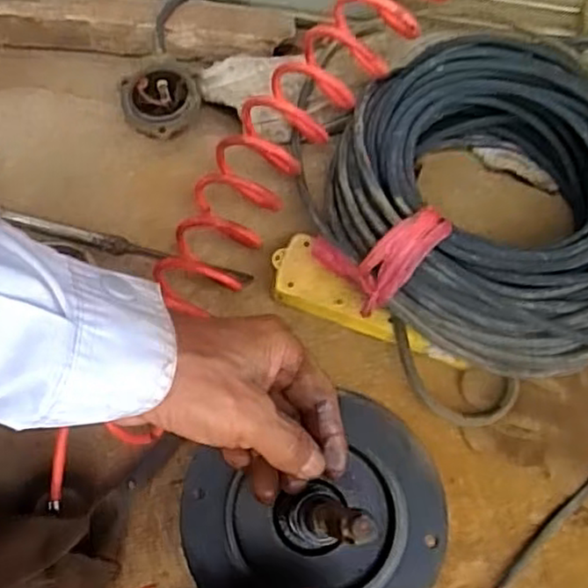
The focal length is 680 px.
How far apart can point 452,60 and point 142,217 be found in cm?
29.0

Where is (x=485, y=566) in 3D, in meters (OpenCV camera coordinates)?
(0.156, 0.224, 0.555)

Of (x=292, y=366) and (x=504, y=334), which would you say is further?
(x=504, y=334)

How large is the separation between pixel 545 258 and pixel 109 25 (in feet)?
1.51

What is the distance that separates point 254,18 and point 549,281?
1.298 feet

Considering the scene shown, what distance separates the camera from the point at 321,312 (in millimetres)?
583

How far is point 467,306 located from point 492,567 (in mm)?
217

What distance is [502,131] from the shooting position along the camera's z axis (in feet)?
2.18

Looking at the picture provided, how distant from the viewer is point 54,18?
2.184 feet

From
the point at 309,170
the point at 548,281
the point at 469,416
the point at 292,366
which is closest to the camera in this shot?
the point at 292,366

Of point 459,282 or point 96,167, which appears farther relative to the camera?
point 96,167

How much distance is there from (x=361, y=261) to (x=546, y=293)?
0.14 m

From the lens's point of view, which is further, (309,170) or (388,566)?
(309,170)

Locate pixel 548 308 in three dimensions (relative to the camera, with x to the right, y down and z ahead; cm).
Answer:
(18.9, 1.4, 53.9)

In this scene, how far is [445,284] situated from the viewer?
0.53 metres

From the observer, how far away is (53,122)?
2.073 ft

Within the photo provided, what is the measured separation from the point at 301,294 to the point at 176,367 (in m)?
0.29

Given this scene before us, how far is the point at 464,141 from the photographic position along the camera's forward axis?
0.67m

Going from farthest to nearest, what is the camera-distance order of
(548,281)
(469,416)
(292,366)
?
1. (469,416)
2. (548,281)
3. (292,366)

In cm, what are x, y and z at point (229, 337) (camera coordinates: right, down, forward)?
(-3.1, 2.1, 32.0)

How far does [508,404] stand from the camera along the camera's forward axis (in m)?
0.59

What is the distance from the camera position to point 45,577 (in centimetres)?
45.0

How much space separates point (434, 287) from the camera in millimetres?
534
